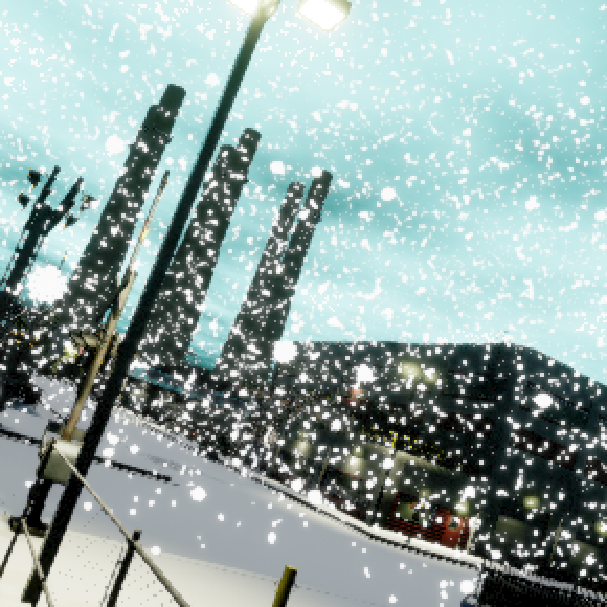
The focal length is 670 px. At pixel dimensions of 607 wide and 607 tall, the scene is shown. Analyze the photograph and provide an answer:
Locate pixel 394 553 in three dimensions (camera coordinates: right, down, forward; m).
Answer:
(4.46, 12.16, 31.48)

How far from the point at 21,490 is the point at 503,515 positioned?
37.0 metres

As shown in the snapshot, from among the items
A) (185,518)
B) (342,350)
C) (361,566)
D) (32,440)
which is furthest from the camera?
(342,350)

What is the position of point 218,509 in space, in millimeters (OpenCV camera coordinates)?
(-3277, 8267, 26323)

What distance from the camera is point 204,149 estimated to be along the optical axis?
32.9ft

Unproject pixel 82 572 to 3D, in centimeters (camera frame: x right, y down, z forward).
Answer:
(-354, 440, 1084)

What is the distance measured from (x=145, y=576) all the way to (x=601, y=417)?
46.3 metres

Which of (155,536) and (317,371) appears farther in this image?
(317,371)

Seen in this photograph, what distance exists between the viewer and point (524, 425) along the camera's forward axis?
4646 centimetres

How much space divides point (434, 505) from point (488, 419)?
26.4 feet

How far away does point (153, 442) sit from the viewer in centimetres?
5451

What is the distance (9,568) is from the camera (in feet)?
32.3

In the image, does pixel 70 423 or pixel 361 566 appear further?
pixel 361 566

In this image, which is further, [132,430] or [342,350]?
[342,350]

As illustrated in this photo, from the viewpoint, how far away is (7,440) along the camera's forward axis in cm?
2611

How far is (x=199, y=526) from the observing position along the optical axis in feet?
68.3

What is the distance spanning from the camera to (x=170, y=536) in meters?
17.6

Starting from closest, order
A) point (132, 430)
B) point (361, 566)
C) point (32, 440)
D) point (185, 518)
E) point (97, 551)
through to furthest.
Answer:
point (97, 551) < point (185, 518) < point (361, 566) < point (32, 440) < point (132, 430)

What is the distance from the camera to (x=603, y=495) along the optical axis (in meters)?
49.8

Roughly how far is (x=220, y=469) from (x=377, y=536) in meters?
17.4

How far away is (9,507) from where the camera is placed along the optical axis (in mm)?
14985

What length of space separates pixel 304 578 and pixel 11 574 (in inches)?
393

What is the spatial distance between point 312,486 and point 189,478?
15.3m
